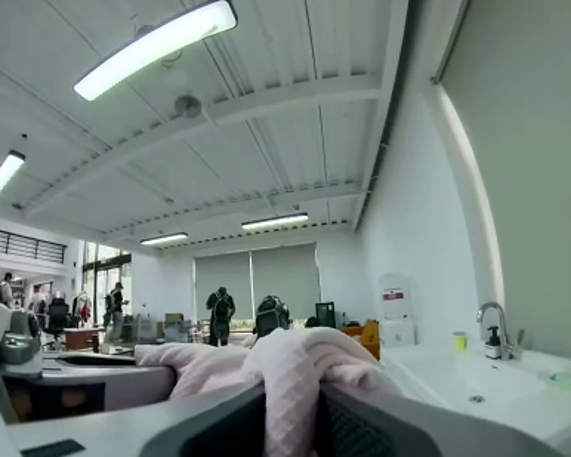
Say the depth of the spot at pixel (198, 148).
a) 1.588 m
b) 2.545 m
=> b)
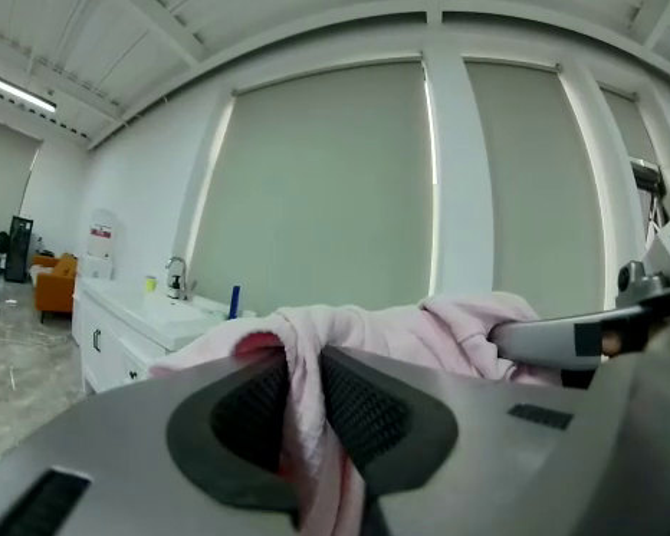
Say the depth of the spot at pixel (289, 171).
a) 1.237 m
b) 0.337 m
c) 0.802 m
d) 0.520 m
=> a)
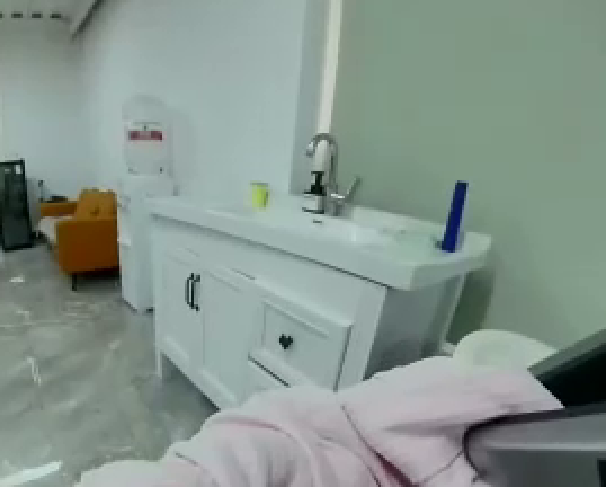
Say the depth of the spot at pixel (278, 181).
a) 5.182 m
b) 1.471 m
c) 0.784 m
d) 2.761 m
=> b)
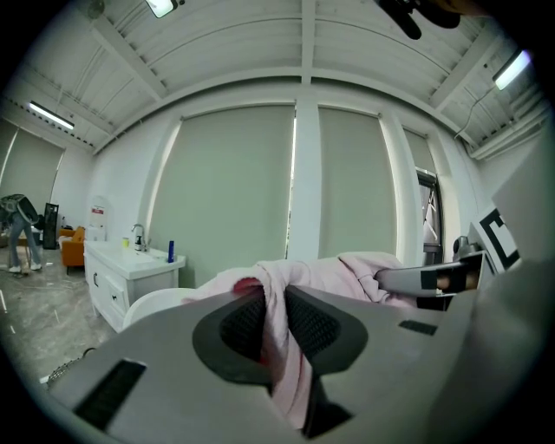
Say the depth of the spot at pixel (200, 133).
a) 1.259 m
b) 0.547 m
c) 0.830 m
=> a)
